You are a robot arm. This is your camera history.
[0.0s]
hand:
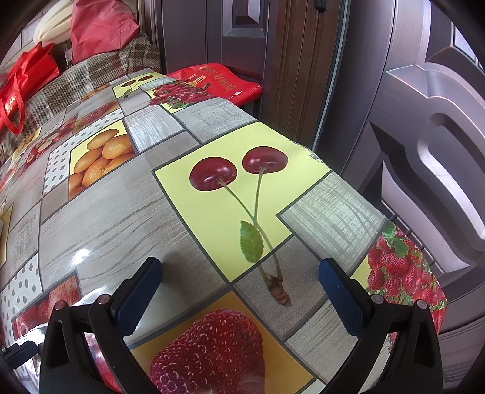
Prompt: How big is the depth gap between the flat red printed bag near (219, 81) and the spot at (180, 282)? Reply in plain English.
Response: The distance from the camera to the flat red printed bag near (219, 81) exceeds that to the spot at (180, 282) by 0.399 m.

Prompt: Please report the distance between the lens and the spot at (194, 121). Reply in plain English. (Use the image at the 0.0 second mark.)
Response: Seen from the camera, the spot at (194, 121) lies at a depth of 0.199 m.

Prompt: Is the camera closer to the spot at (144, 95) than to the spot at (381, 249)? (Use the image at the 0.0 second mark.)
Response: No.

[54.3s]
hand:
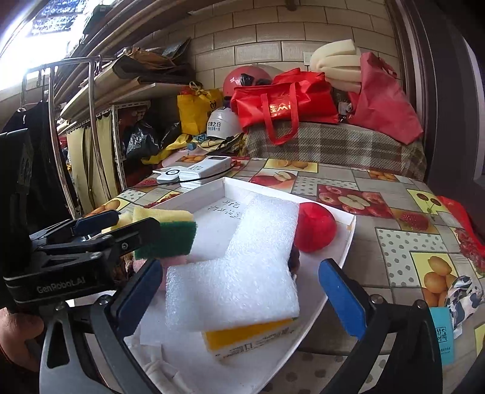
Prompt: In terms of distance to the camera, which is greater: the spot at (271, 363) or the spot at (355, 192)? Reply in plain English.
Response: Of the spot at (271, 363) and the spot at (355, 192), the one with the larger depth is the spot at (355, 192).

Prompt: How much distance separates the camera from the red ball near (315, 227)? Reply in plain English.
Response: Relative to the camera, the red ball near (315, 227) sits at a depth of 0.193 m.

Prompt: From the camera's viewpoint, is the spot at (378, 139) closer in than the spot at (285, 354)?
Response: No.

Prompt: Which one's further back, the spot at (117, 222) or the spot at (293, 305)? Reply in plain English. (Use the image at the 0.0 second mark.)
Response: Comparing how far the spot at (117, 222) and the spot at (293, 305) are from the camera, the farther is the spot at (117, 222).

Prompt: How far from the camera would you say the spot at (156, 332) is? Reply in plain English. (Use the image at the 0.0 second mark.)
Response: Along the camera's viewing axis, the spot at (156, 332) is 0.084 m out.

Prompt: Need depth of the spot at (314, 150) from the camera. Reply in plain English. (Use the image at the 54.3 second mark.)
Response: The estimated depth of the spot at (314, 150) from the camera is 0.626 m.

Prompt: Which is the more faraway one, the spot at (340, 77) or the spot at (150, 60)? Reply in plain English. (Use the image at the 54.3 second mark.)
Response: Checking the spot at (340, 77) against the spot at (150, 60), the farther from the camera turns out to be the spot at (150, 60).

